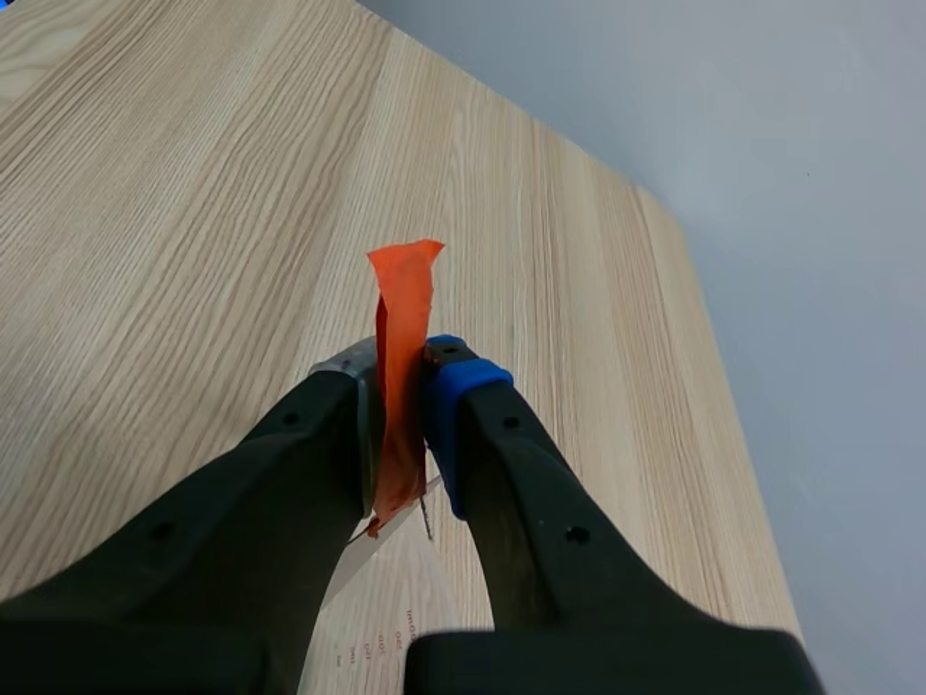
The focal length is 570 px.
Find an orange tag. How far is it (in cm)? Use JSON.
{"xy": [402, 264], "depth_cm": 11.1}
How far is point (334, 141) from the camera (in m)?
0.40
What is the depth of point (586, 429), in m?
0.39
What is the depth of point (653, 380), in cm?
47.1
